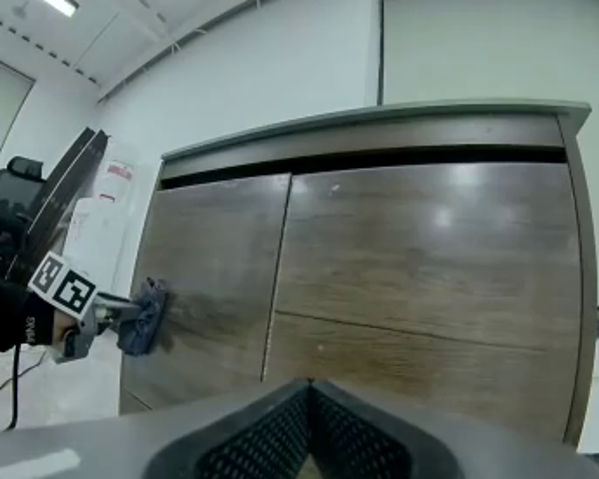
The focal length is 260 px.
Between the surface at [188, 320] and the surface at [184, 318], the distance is 0.010 m.
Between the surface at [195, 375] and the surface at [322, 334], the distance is 0.241 m.
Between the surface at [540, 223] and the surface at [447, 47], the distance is 1.419 m.
